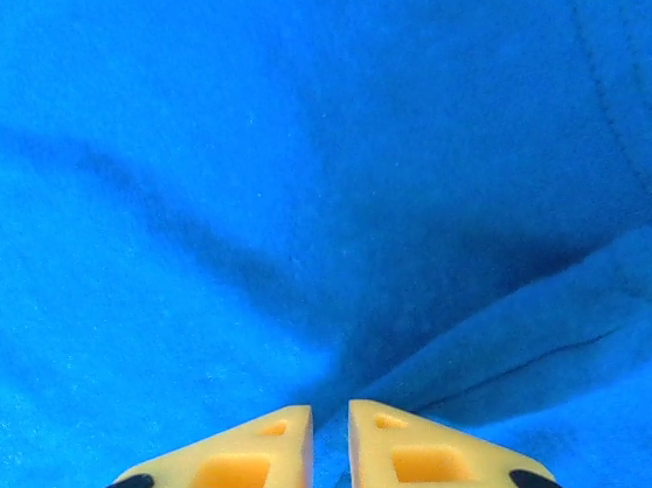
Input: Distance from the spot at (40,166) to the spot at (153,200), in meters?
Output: 0.037 m
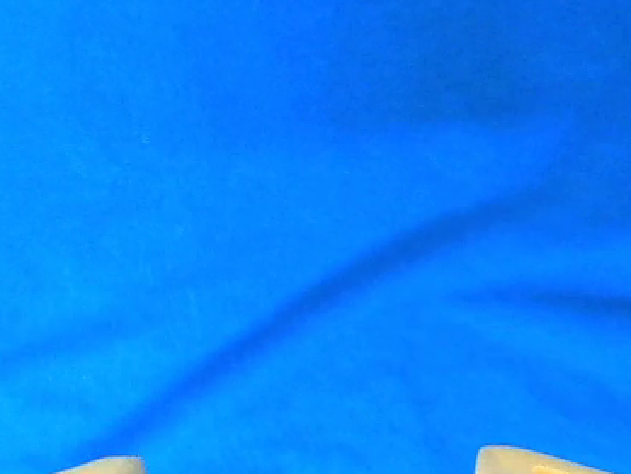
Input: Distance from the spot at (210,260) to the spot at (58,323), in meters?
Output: 0.047 m
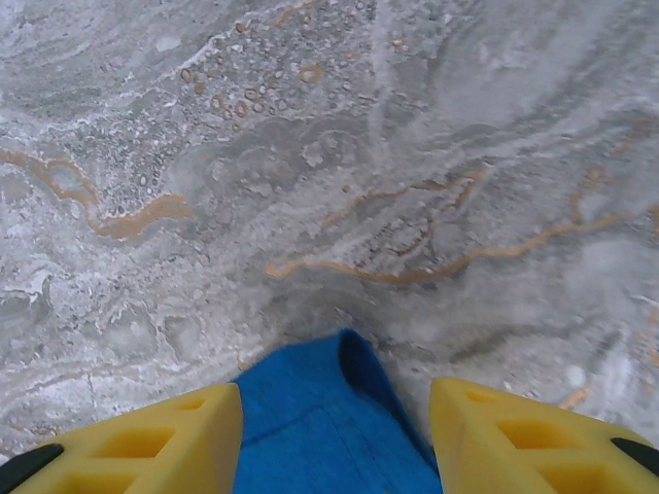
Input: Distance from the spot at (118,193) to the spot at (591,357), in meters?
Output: 0.135 m
